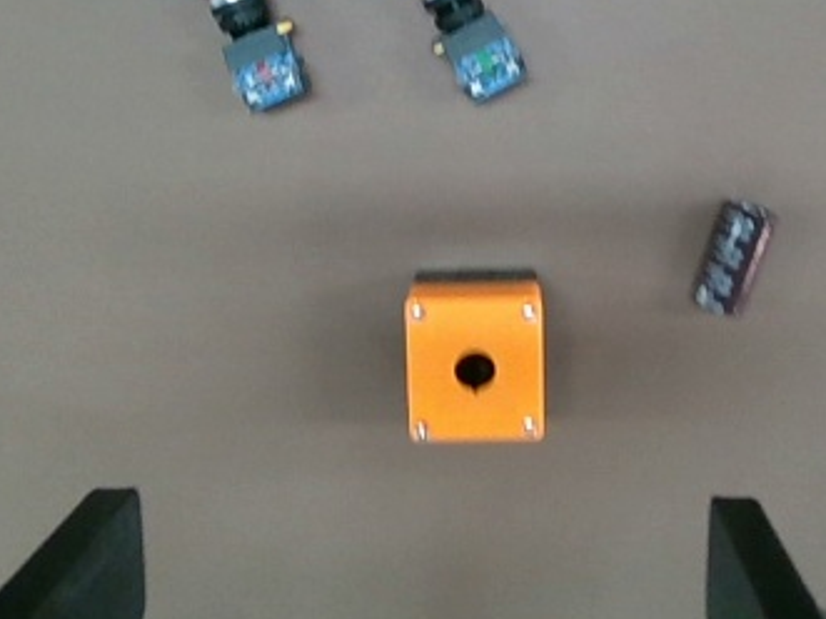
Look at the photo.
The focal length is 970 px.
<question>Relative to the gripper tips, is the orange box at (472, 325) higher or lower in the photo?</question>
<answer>Higher</answer>
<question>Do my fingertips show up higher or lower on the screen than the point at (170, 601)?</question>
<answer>Higher</answer>
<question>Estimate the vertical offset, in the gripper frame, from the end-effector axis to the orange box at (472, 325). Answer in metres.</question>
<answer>Down 0.062 m</answer>
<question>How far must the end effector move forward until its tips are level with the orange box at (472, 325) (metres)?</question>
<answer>0.339 m</answer>
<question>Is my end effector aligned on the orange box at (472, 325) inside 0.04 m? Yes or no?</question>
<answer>No</answer>
